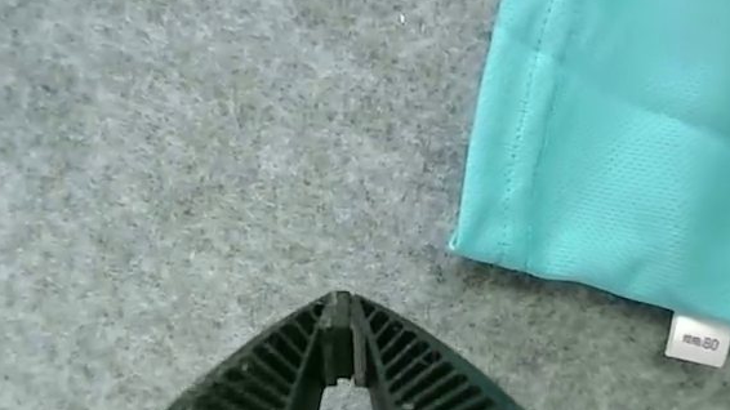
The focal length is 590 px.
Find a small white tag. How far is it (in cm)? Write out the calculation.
Pixel: (698, 341)
Edge pixels: (670, 334), (729, 348)
Size in the image = sqrt((729 - 670)^2 + (348 - 334)^2) = 61 px
Physical size: about 1.5 cm
Distance from the camera = focal length * physical size / size in the image = 590 * 1.5 / 61 = 14.5 cm
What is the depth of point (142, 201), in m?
0.163
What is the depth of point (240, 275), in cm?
16.3
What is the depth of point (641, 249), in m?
0.142
